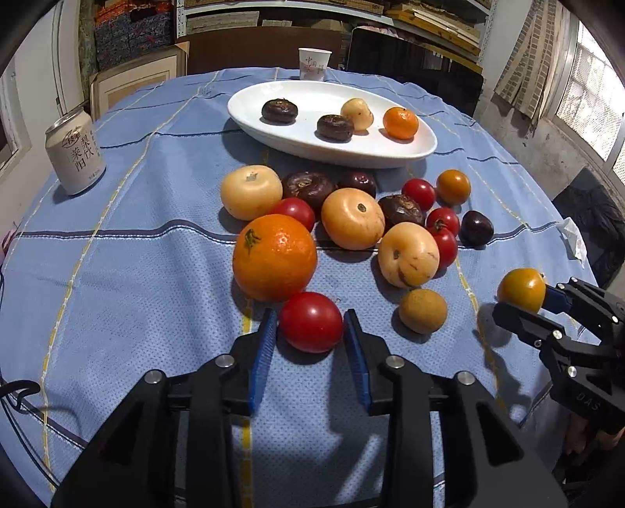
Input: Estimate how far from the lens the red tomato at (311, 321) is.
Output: The camera is 4.1 in from the red tomato at (311, 321).
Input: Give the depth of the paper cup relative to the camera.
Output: Around 15.0 in.
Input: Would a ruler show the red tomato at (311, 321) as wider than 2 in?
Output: nope
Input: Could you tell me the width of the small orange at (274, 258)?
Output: I'd put it at 1.7 in.
